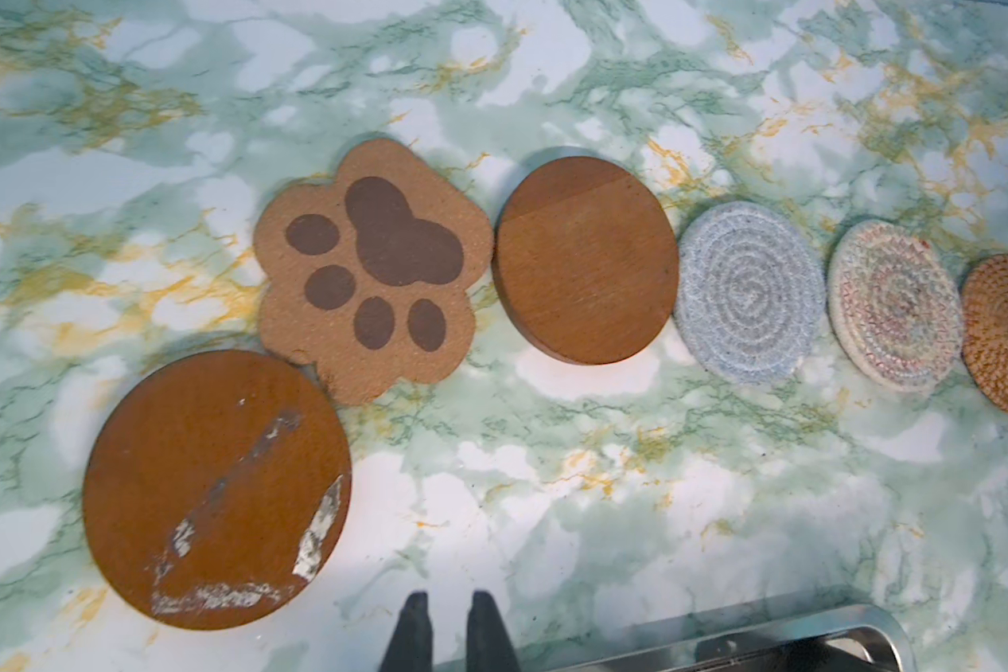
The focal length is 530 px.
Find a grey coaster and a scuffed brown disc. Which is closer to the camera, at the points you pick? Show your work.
Grey coaster: at (749, 270), depth ≈ 32.4 cm
Scuffed brown disc: at (219, 462), depth ≈ 23.7 cm
Depths: 23.7 < 32.4
Answer: scuffed brown disc
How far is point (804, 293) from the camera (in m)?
0.332
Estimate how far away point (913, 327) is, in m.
0.350
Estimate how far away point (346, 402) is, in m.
0.260
